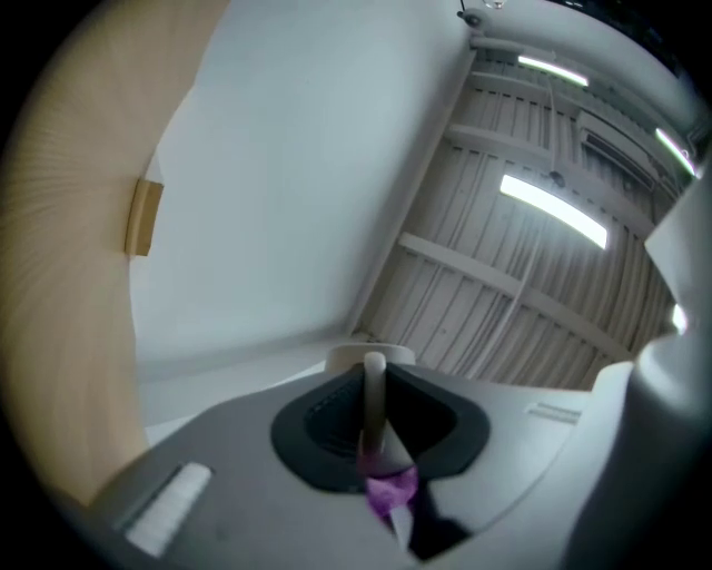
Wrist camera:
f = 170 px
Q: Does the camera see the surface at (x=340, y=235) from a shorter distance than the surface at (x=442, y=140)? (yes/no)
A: yes
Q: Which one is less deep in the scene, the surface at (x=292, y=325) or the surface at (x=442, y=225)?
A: surface at (x=292, y=325)
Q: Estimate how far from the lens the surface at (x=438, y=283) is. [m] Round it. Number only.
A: 1.8
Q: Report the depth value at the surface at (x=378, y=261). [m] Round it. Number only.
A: 1.7
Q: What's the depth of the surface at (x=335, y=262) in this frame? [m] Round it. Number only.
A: 1.3
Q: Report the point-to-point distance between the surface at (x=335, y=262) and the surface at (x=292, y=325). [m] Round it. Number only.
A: 0.6
